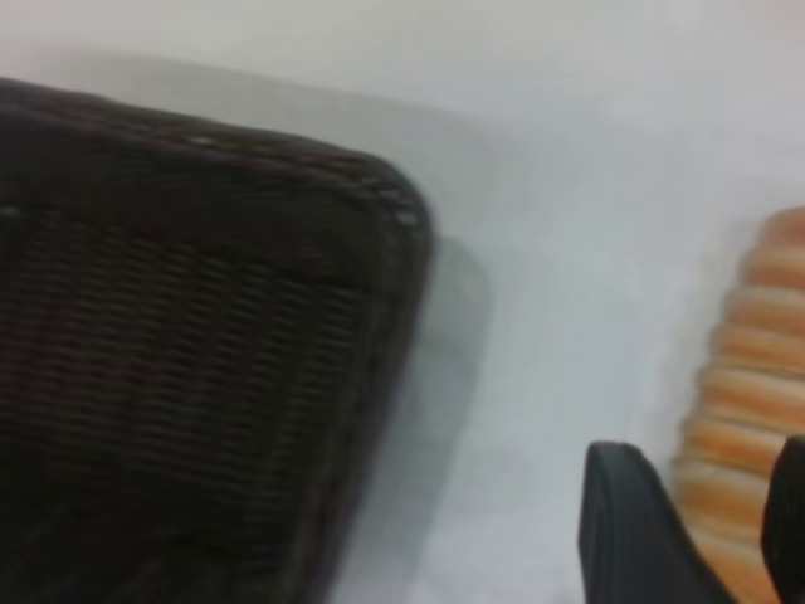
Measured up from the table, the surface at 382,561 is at 0.0cm.
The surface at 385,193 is 9.5cm above the table.
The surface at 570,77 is 0.0cm above the table.
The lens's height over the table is 32.2cm.
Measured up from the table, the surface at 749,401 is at 3.9cm.
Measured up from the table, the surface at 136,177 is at 6.8cm.
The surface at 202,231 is 2.9cm above the table.
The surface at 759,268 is 3.6cm above the table.
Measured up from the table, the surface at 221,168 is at 8.7cm.
